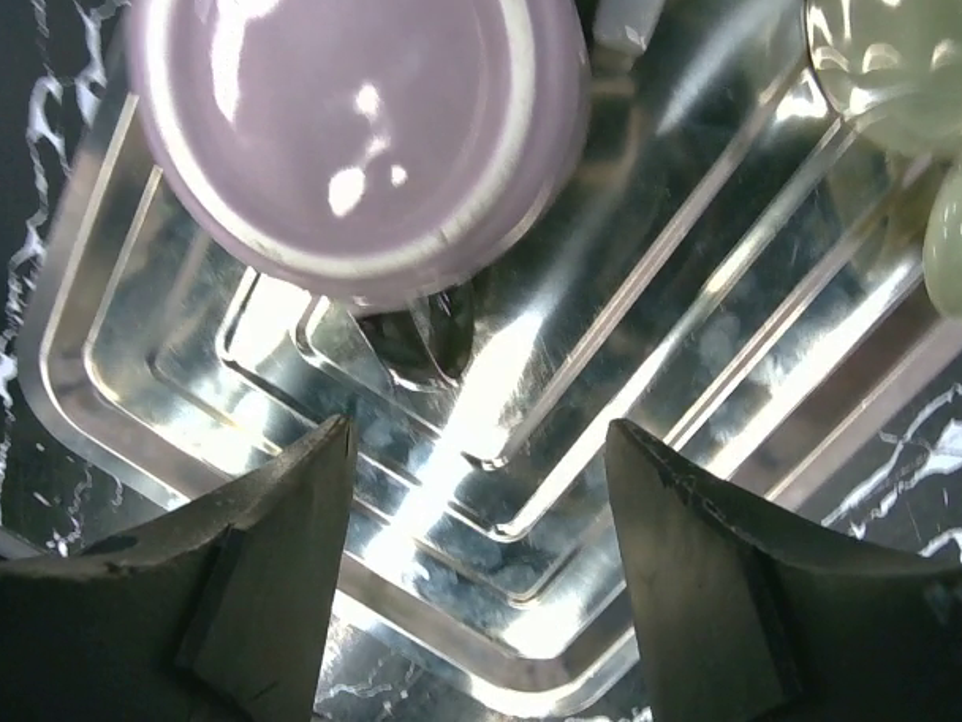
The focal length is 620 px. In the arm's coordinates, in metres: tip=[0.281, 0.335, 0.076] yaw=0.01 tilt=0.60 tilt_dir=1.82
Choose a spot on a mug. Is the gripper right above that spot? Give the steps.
Mug: pixel (896, 29)
Where the gripper would land: (510, 351)
Gap right in the picture ≈ 0.103 m
Gap up in the picture ≈ 0.095 m
Picture right, in the arm's axes = (cos(yaw), sin(yaw)) = (cos(0.01), sin(0.01)) = (1.000, 0.010)
Picture up, in the arm's axes = (-sin(yaw), cos(yaw)) = (-0.010, 1.000)
Move = gap right × picture right + gap up × picture up = 0.103 × (1.000, 0.010) + 0.095 × (-0.010, 1.000) = (0.102, 0.096) m
Goal = tip + move = (0.281, 0.335) + (0.102, 0.096) = (0.383, 0.431) m
Length of the move = √(0.102² + 0.096²) = 0.140 m
Lined up (within 0.02 m)? 0.140 ≥ 0.02, so no
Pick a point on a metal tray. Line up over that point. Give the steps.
Metal tray: pixel (717, 290)
Where the gripper would land: (510, 351)
Gap right in the picture ≈ 0.065 m
Gap up in the picture ≈ 0.023 m
Picture right, in the arm's axes = (cos(yaw), sin(yaw)) = (cos(0.01), sin(0.01)) = (1.000, 0.010)
Picture up, in the arm's axes = (-sin(yaw), cos(yaw)) = (-0.010, 1.000)
Move = gap right × picture right + gap up × picture up = 0.065 × (1.000, 0.010) + 0.023 × (-0.010, 1.000) = (0.065, 0.024) m
Goal = tip + move = (0.281, 0.335) + (0.065, 0.024) = (0.346, 0.359) m
Length of the move = √(0.065² + 0.024²) = 0.069 m
Lined up already (within 0.02 m)? 0.069 ≥ 0.02, so no
